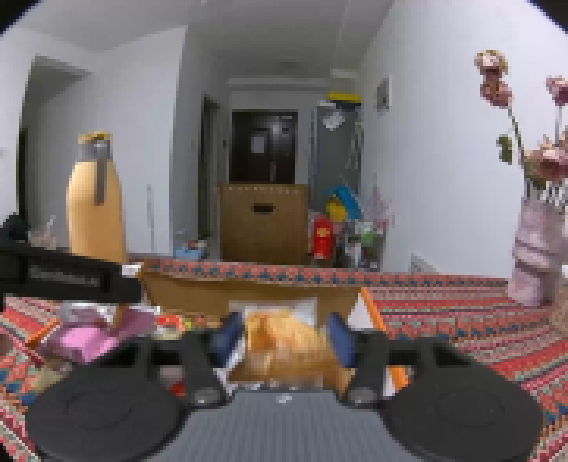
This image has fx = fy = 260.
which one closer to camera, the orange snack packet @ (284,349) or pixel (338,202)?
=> orange snack packet @ (284,349)
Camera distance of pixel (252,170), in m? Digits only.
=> 4.54
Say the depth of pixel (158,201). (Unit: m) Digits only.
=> 2.51
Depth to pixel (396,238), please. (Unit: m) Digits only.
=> 1.67
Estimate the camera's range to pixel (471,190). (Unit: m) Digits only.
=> 0.83
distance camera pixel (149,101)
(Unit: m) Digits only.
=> 2.18
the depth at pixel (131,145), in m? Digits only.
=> 2.32
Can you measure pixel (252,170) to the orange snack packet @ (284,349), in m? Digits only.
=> 4.73
